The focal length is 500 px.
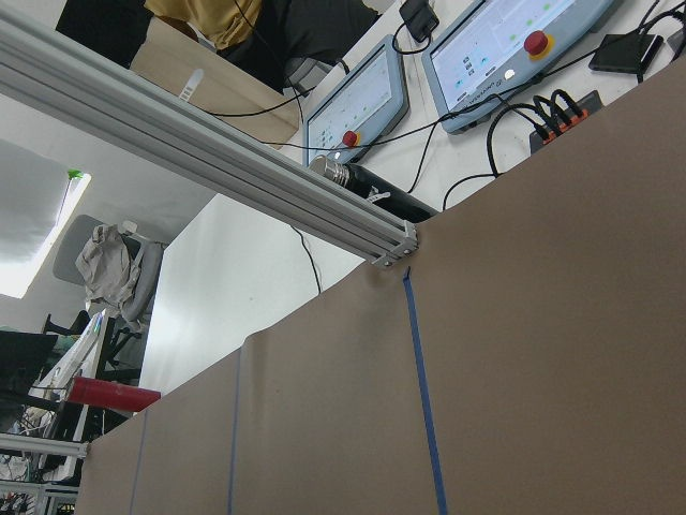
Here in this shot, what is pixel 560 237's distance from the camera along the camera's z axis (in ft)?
1.52

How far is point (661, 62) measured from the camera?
1.811 ft

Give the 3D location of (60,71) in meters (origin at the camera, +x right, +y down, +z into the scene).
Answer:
(-0.219, -0.142, 0.381)

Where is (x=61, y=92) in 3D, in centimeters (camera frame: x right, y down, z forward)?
(-22.5, -13.0, 39.3)

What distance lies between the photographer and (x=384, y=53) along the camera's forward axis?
3.222 feet

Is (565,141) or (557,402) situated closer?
(557,402)

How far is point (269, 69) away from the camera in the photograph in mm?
1520

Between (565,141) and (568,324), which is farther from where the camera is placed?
(565,141)

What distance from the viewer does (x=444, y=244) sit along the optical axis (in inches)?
22.59

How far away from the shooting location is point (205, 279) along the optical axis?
1.39m

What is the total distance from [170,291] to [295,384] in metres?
1.00

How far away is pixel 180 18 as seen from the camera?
149.1 centimetres

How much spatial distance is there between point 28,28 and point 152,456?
2.903 feet

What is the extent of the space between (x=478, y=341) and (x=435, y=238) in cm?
14.3

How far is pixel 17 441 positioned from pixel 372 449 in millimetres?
1122

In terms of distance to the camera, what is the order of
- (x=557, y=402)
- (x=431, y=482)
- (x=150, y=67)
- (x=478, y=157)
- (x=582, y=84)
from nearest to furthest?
(x=557, y=402) < (x=431, y=482) < (x=582, y=84) < (x=478, y=157) < (x=150, y=67)

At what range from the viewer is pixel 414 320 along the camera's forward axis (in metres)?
0.57

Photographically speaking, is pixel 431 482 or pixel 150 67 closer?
pixel 431 482

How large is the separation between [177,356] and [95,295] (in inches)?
82.48

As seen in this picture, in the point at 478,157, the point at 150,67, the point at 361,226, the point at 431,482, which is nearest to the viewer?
the point at 431,482

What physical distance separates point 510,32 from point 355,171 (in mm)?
328

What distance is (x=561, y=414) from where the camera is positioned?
0.41 meters

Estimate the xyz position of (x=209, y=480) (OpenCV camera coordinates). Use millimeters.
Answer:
(-220, 365, 807)
